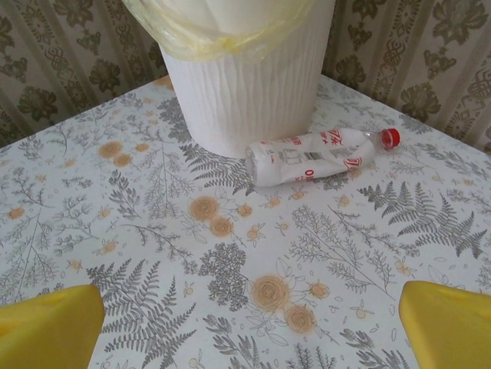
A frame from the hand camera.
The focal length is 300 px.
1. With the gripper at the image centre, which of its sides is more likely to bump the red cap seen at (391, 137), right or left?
right
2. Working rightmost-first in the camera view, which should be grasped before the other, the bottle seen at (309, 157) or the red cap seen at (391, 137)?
the red cap
